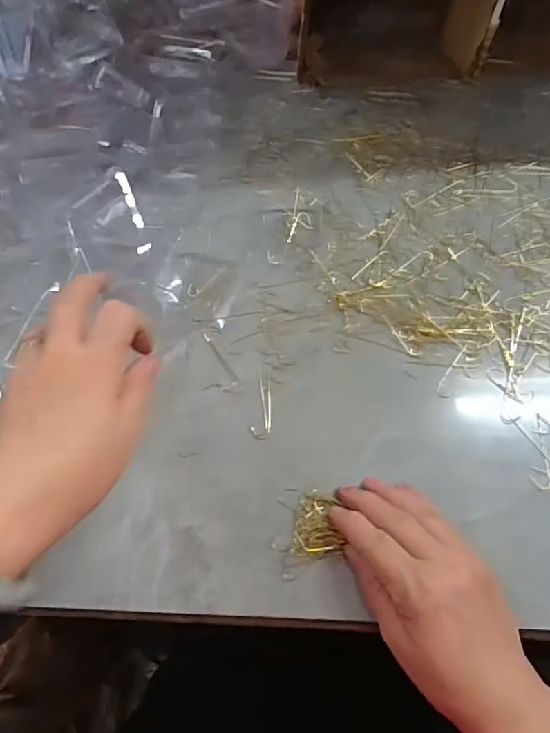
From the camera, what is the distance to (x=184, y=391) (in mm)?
421

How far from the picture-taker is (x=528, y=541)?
1.171ft

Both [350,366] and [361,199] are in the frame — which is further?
[361,199]

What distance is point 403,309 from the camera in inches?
17.53

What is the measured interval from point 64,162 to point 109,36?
0.157 meters

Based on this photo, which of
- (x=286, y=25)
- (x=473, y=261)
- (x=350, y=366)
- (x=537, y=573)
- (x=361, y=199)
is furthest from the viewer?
(x=286, y=25)

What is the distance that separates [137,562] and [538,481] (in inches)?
11.07

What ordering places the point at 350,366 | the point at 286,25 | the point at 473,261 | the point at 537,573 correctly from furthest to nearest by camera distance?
1. the point at 286,25
2. the point at 473,261
3. the point at 350,366
4. the point at 537,573

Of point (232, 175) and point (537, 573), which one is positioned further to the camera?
point (232, 175)

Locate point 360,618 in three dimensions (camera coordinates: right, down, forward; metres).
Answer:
(0.052, 0.155, 0.329)

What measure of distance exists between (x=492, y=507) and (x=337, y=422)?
12.1 centimetres

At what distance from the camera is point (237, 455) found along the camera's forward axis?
1.302 ft

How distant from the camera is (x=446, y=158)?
54.1 cm

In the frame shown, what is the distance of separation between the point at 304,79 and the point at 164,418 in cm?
43.1

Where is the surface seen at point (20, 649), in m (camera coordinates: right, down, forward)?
(-0.307, 0.342, 0.646)

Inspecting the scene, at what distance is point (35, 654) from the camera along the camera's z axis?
67.5 centimetres

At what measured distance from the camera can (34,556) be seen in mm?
249

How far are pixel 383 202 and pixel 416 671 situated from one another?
39.1cm

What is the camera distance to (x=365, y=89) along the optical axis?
60.3cm

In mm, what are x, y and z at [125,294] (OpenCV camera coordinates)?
(-128, -62, 460)

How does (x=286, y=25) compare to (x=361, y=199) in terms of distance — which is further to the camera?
(x=286, y=25)

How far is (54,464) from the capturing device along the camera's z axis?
0.260m

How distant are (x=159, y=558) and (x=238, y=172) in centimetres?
37.3
